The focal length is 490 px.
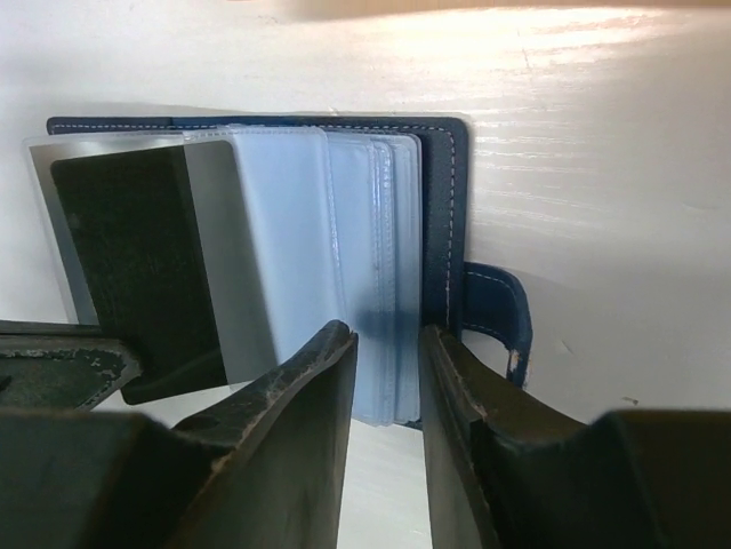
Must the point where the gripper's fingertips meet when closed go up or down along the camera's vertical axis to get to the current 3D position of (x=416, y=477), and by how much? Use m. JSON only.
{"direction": "down", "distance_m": 0.058}

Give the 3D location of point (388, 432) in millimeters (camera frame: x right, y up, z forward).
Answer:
(9, -58, 182)

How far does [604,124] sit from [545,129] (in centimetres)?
1.4

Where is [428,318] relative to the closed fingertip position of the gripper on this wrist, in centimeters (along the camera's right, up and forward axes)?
(1.3, 0.4, 0.0)

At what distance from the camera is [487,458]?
0.053 meters

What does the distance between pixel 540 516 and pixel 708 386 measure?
0.109 meters

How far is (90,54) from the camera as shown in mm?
186

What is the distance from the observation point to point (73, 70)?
0.193 m

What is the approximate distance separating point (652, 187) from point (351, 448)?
141 millimetres

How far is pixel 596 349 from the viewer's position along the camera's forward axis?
13.5 cm

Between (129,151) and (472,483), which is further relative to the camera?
(129,151)

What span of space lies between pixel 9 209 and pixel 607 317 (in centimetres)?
26.6

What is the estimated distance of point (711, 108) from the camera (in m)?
0.105

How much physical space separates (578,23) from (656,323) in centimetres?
7.8

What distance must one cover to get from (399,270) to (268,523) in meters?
0.091

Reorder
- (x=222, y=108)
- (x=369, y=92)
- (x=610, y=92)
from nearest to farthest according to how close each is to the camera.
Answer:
(x=610, y=92)
(x=369, y=92)
(x=222, y=108)

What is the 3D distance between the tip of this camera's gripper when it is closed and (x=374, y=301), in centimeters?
1.0

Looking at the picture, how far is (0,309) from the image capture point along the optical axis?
0.927 ft

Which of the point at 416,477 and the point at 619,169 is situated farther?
the point at 416,477

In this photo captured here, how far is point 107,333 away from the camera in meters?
0.175

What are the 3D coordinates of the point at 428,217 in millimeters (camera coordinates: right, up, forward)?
(18, 16, 140)

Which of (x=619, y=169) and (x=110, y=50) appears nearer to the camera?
(x=619, y=169)

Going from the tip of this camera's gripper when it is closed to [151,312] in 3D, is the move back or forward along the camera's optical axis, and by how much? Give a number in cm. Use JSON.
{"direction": "forward", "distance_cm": 2.4}

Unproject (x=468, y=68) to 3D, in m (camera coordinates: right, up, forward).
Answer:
(0.027, 0.054, 0.127)

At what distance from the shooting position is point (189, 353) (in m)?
0.179

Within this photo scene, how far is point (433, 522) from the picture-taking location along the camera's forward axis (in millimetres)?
117

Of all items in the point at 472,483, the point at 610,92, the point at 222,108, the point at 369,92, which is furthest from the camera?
the point at 222,108
